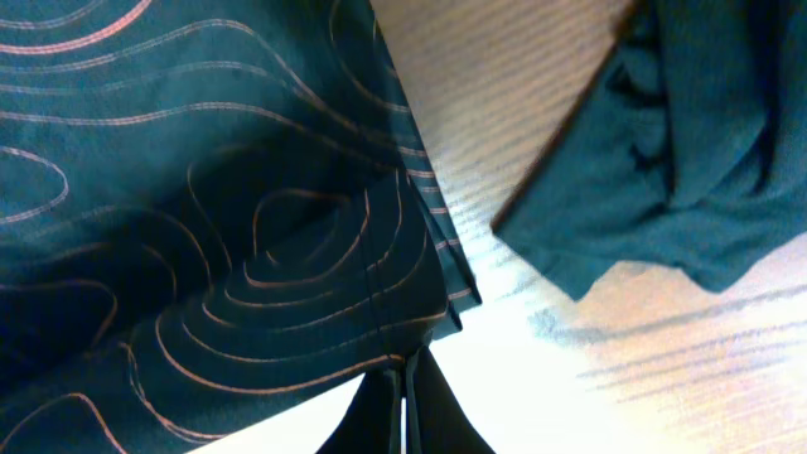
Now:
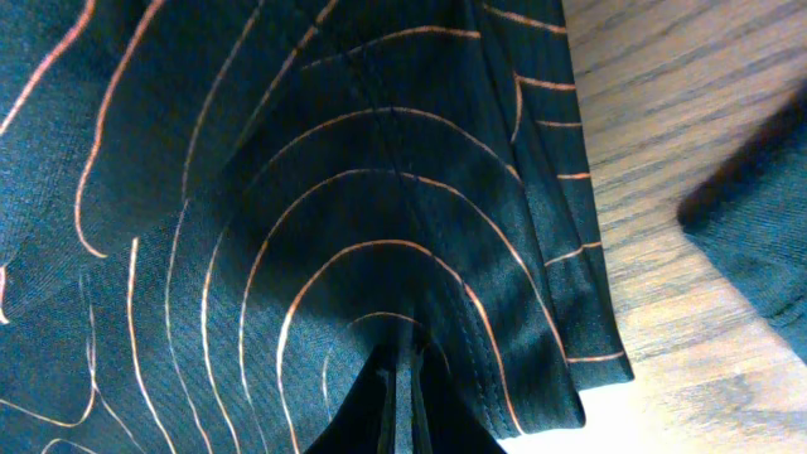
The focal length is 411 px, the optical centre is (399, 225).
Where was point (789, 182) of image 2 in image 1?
[528, 211]
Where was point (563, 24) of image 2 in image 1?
[421, 153]
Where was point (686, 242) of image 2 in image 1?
[497, 240]
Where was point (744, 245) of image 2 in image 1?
[519, 240]
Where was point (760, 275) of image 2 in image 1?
[532, 254]
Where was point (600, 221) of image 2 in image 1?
[454, 232]
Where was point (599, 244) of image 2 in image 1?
[455, 243]
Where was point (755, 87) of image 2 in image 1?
[506, 173]
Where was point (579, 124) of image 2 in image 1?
[435, 191]
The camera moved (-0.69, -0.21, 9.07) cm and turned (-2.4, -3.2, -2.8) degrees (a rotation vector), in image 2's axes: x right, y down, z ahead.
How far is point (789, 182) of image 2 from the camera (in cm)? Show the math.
Same point in image 1: (528, 211)
Lens distortion: small
With the camera's turn undone = (528, 211) rotated by (2.4, 3.2, 2.8) degrees = (555, 200)
Shift in x = 555 - 789 = -234 px
Pixels from centre = 555 - 399 = 156 px
Depth = (focal length * move right - pixels from centre * move ahead) / shift = (411 * (-0.69) - 156 * 9.07) / (-234) = (-283.59 - 1414.92) / (-234) = -1698.51 / (-234) = 7.3 cm
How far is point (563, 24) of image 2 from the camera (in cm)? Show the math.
Same point in image 1: (421, 153)
Lens distortion: small
With the camera's turn undone = (421, 153) rotated by (2.4, 3.2, 2.8) degrees = (448, 136)
Shift in x = 448 - 563 = -115 px
Pixels from centre = 448 - 399 = 49 px
Depth = (focal length * move right - pixels from centre * move ahead) / shift = (411 * (-0.69) - 49 * 9.07) / (-115) = (-283.59 - 444.43) / (-115) = -728.02 / (-115) = 6.3 cm
